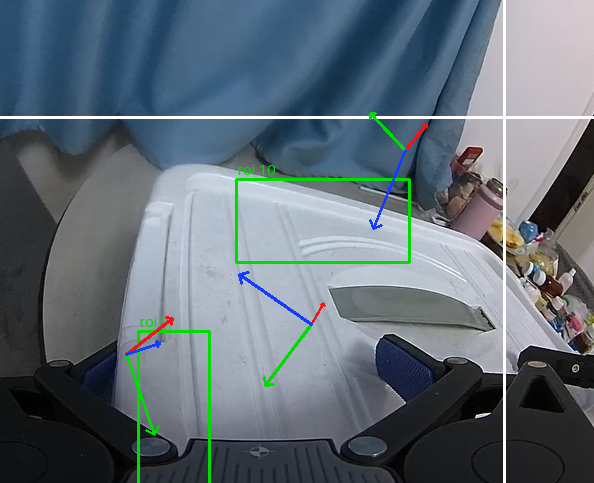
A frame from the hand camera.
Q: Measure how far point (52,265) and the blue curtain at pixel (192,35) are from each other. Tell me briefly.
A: The actual distance between point (52,265) and the blue curtain at pixel (192,35) is close to 481mm.
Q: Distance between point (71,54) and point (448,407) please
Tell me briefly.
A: The direct distance between point (71,54) and point (448,407) works out to 773mm.
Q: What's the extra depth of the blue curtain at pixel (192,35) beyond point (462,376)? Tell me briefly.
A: Depth-wise, the blue curtain at pixel (192,35) exceeds point (462,376) by 506mm.
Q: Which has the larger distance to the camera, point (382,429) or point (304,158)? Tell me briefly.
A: Of the two, point (382,429) and point (304,158), the farther is point (304,158).
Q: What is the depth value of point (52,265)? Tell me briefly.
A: The range from the camera to point (52,265) is 396mm.
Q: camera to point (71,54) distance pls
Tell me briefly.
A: Measured from the camera, point (71,54) is 545mm away.
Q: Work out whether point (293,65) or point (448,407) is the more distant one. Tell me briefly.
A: In this photo, of point (293,65) and point (448,407), the more distant one is point (293,65).
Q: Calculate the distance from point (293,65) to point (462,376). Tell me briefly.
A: From point (293,65) to point (462,376) it is 649mm.
